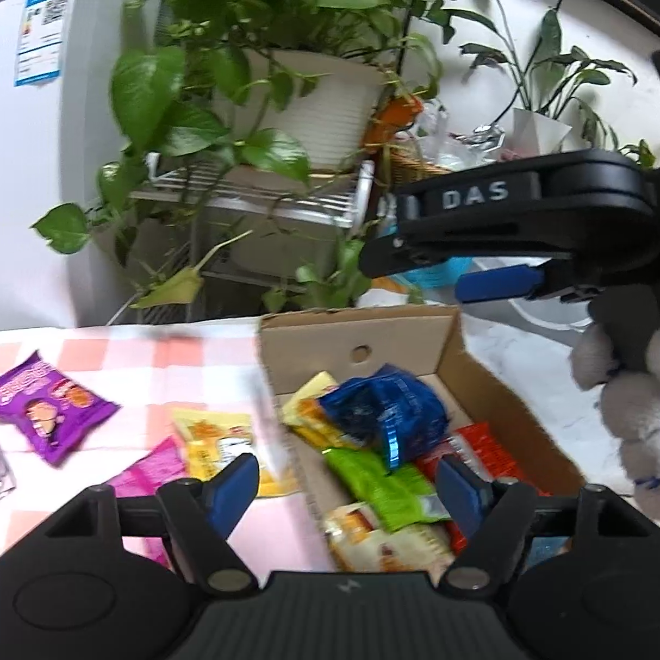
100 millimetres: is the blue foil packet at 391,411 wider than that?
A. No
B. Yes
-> A
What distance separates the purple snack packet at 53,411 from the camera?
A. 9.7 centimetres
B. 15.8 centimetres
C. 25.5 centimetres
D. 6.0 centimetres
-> C
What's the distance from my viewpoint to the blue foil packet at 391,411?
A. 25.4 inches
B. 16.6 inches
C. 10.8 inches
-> C
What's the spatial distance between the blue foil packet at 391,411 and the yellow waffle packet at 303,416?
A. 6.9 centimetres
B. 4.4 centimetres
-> A
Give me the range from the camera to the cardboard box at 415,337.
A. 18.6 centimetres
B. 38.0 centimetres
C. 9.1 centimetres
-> B
